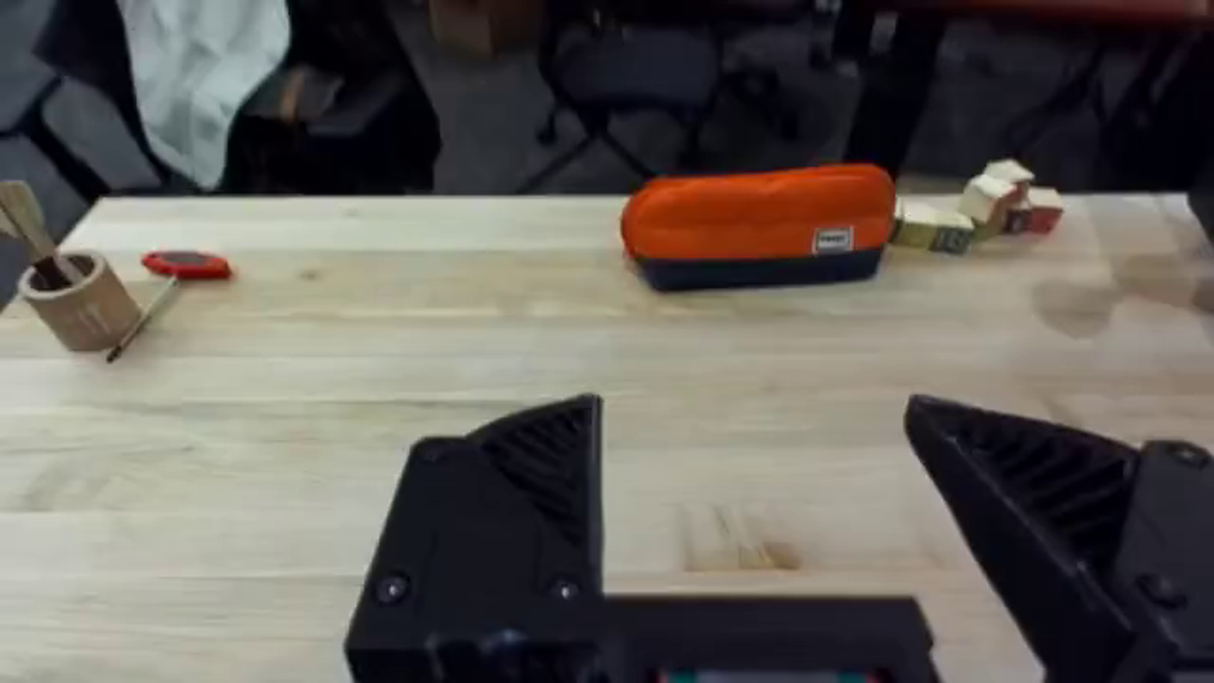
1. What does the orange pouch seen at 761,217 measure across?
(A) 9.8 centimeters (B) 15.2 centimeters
A
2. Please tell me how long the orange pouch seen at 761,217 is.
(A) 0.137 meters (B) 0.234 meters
B
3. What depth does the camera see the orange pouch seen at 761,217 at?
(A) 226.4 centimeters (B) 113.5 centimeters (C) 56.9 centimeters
C
